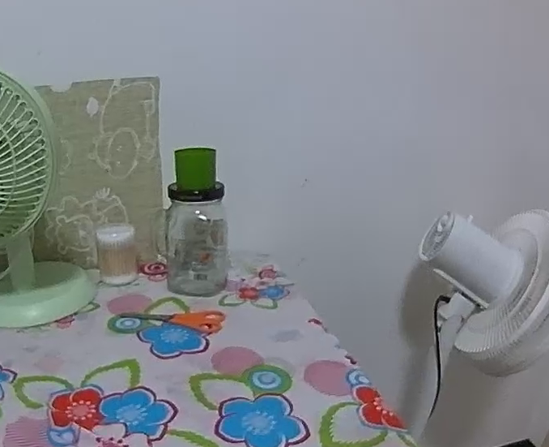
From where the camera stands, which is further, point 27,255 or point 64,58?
point 64,58

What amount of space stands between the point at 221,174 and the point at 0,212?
1.167 ft

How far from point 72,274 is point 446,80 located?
686 millimetres

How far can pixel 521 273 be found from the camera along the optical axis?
72.3cm

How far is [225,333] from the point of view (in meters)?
0.55

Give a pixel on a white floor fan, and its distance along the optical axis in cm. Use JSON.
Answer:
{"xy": [506, 279], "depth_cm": 72.8}

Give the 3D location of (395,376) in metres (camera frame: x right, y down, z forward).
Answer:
(0.257, 0.302, 0.977)

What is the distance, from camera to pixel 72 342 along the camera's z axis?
50.7 cm

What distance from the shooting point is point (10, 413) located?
14.90 inches

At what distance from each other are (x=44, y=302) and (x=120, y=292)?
0.11m

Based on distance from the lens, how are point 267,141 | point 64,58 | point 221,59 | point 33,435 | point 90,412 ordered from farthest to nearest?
1. point 267,141
2. point 221,59
3. point 64,58
4. point 90,412
5. point 33,435

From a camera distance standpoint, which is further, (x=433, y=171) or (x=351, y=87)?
(x=433, y=171)

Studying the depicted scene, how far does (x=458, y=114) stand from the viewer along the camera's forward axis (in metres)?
0.85

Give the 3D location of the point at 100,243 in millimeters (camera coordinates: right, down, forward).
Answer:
(-235, 23, 649)

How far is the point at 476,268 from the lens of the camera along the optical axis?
728 mm

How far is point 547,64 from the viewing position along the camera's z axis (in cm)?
87.3

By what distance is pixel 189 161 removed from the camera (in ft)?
1.96

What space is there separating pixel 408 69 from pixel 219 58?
31.4 centimetres
